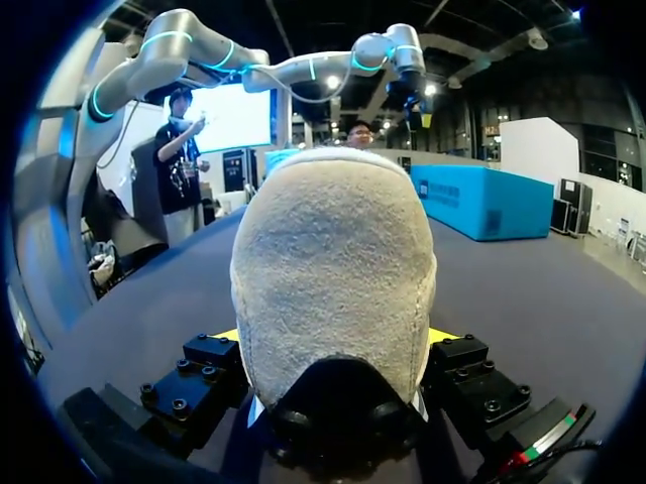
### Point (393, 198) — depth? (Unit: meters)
around 0.06 m

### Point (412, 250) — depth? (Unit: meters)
around 0.06 m

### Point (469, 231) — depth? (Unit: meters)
around 0.36 m

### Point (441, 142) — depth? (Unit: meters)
around 5.88 m

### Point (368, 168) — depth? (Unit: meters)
around 0.06 m

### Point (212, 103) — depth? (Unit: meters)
around 1.34 m

